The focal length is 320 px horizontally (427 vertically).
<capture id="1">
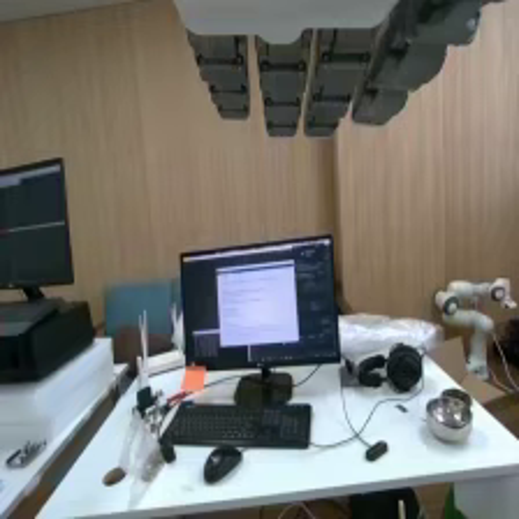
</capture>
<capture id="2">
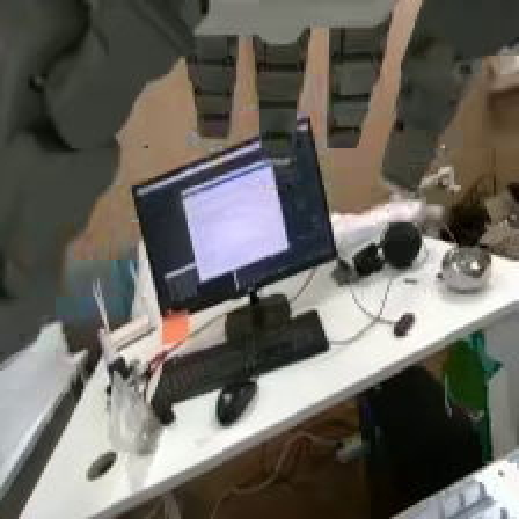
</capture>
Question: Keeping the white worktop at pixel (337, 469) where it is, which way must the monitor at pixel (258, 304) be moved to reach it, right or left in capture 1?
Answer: Right.

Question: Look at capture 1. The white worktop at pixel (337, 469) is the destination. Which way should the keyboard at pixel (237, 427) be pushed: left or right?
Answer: Right.

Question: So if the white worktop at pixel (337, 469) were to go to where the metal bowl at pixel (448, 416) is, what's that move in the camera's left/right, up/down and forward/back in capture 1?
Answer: Right: 12.2 in; up: 3.1 in; forward: 2.2 in.

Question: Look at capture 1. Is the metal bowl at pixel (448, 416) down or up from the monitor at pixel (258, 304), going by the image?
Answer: Down.

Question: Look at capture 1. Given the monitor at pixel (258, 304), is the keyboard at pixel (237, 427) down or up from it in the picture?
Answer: Down.

